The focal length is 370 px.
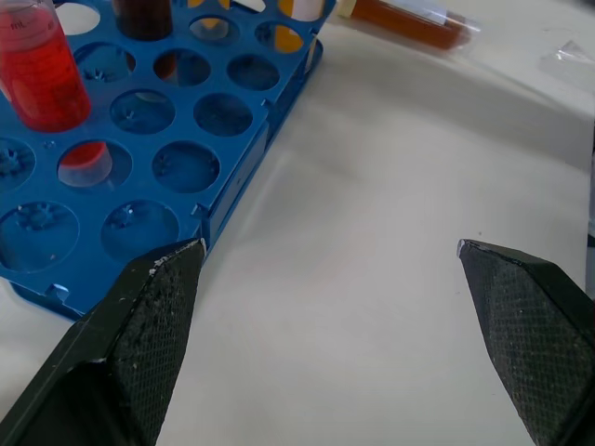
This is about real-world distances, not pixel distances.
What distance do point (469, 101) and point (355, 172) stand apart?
0.440 feet

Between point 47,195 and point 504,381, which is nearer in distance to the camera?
point 504,381

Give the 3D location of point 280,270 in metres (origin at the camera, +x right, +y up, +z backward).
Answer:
(-0.009, -0.025, -0.193)

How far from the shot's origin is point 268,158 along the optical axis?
0.742 ft

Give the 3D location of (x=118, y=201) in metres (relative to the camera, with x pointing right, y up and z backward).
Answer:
(-0.071, 0.009, -0.144)

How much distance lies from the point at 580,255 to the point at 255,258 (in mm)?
216

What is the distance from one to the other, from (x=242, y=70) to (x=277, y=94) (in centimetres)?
2.8

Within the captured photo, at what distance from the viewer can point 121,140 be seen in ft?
0.514

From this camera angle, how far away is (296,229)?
0.206 m

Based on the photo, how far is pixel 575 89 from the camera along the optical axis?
0.335 m

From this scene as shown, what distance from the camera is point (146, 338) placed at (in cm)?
6.5

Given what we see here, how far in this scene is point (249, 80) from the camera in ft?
0.653

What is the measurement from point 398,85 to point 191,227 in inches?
8.38

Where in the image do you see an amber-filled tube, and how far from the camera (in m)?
(409, 21), 0.296 m

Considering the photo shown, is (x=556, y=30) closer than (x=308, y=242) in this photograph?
No

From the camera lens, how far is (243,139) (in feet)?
0.558

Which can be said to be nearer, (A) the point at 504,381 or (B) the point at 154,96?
(A) the point at 504,381

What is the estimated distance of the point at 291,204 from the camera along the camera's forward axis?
0.214m
